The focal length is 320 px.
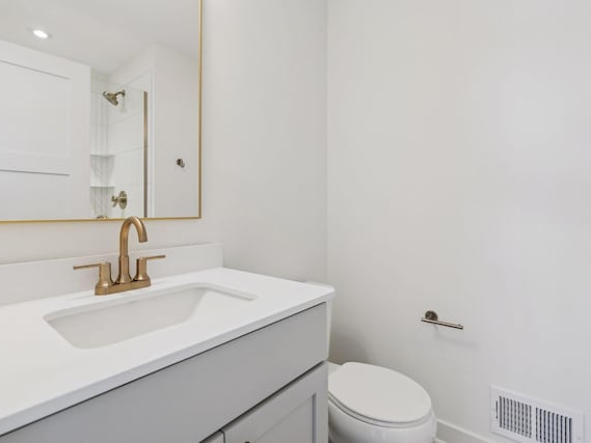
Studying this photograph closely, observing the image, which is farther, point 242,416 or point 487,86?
point 487,86

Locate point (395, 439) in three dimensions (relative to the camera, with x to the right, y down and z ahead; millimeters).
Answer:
(307, 673, 1006)

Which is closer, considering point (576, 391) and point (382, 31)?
point (576, 391)

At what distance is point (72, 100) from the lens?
0.89 m

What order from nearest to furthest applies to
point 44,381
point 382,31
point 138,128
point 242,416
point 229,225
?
point 44,381 → point 242,416 → point 138,128 → point 229,225 → point 382,31

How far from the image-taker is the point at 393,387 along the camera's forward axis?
123 cm

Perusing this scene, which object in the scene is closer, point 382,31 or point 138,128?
point 138,128

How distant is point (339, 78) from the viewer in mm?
1801

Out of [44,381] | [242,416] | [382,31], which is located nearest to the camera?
[44,381]

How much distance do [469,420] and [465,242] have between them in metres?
0.78

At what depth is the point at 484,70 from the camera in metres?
1.37

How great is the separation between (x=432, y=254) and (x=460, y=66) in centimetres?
84

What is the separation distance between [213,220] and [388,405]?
3.00ft

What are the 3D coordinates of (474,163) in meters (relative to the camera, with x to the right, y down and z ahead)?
(0.76, -0.25, 1.40)

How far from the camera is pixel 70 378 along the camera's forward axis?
0.42 meters

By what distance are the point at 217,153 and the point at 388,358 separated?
1.30 metres

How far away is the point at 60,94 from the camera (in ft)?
2.87

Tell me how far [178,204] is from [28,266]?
46cm

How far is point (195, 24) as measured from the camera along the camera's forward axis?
3.88 ft

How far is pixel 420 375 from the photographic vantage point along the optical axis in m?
1.56

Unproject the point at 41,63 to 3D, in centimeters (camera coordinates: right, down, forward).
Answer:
(-67, -42, 84)

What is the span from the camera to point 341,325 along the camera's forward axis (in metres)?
1.83

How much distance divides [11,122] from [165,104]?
0.45 metres
